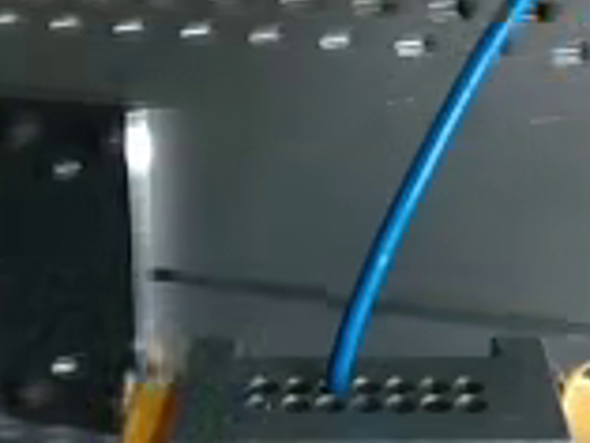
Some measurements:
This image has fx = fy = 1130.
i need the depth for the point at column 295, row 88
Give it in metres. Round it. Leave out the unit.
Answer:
0.30
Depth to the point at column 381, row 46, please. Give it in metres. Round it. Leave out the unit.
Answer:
0.29
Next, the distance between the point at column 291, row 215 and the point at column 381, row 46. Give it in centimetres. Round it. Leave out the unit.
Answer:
5
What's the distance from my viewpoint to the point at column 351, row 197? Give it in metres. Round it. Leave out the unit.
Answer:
0.30
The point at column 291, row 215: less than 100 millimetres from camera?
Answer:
No.
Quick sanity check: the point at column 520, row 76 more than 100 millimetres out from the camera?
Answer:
Yes.
